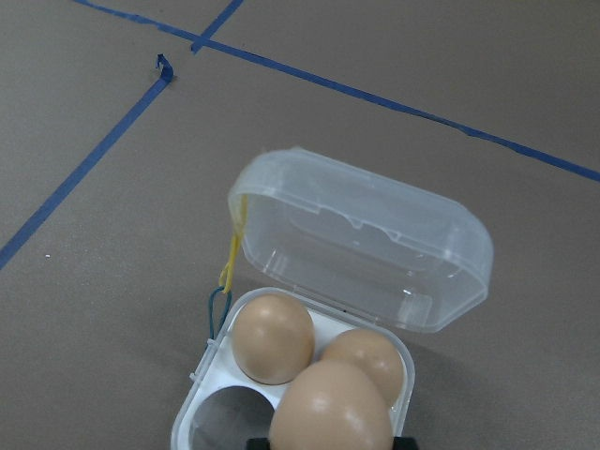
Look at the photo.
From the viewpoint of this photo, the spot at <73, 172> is 32 cm away.
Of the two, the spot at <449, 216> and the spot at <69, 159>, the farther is the spot at <69, 159>.
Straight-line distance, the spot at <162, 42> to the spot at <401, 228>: 35 cm.
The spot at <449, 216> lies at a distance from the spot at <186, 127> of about 26 cm.
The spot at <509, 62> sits 43 cm from the camera.
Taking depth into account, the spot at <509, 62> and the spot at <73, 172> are 40 cm apart.
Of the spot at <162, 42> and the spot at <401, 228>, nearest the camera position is the spot at <401, 228>.
